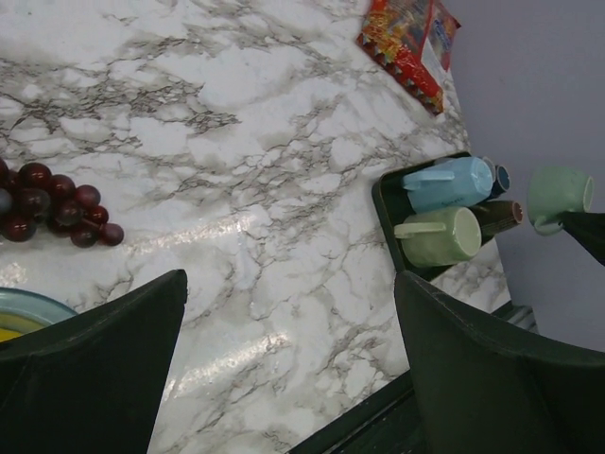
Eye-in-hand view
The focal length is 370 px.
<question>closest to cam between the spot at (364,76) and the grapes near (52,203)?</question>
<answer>the grapes near (52,203)</answer>
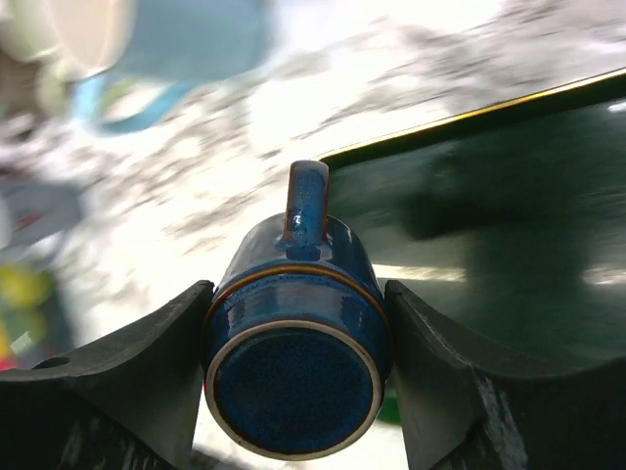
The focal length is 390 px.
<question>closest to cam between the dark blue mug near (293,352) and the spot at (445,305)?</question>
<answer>the dark blue mug near (293,352)</answer>
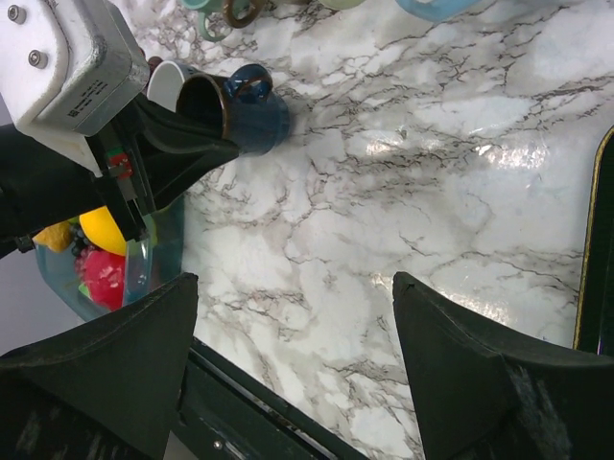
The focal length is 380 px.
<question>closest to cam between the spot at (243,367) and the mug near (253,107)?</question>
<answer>the mug near (253,107)</answer>
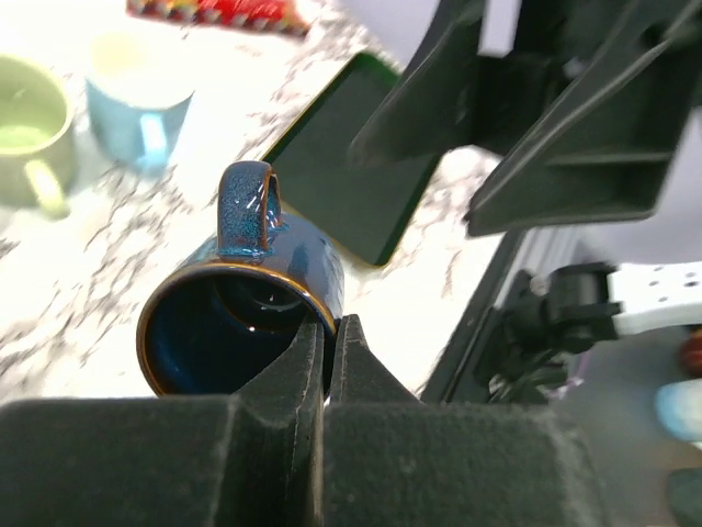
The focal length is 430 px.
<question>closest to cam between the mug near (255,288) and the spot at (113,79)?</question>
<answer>the mug near (255,288)</answer>
